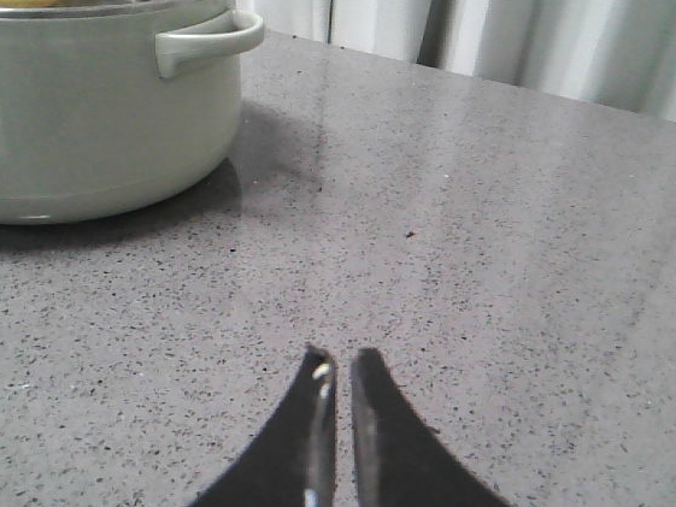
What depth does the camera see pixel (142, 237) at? about 0.368 metres
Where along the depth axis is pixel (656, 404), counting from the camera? about 0.298 metres
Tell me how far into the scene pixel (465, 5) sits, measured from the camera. about 0.642 metres
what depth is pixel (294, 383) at about 0.096 metres
